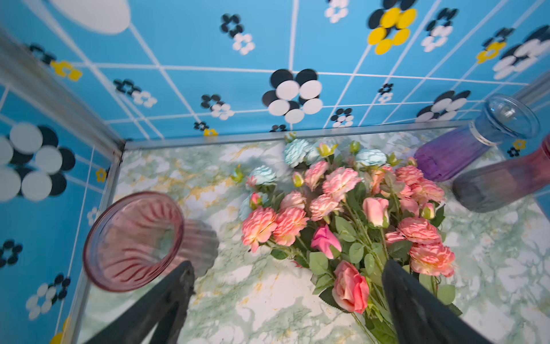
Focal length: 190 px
> Guess how far the ribbed pink-and-grey vase at x=134, y=238 is from the lens. Measure in centimetres.
25.0 cm
> Guess how far the spot at pixel x=56, y=224 is from the lens. Measure in centimetres.
36.4 cm
> Guess how far the purple-and-blue vase at x=463, y=142 is from the lens. Measure in centimetres.
43.4 cm
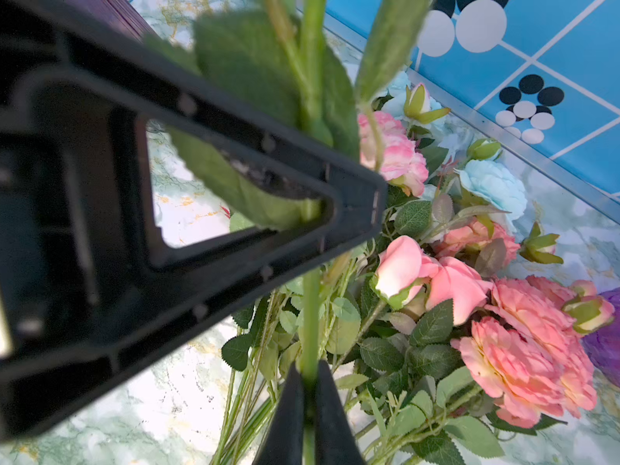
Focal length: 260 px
> Guess how far the spot at pixel x=413, y=203 is from the lens. Measure in centimetres.
26.8 cm
> Guess how far the spot at pixel x=304, y=417 is from the lens. Measure in centimetres.
6.9 cm
> Guess how far the spot at pixel x=396, y=435 is from the lens. Measure in centimetres.
23.6 cm
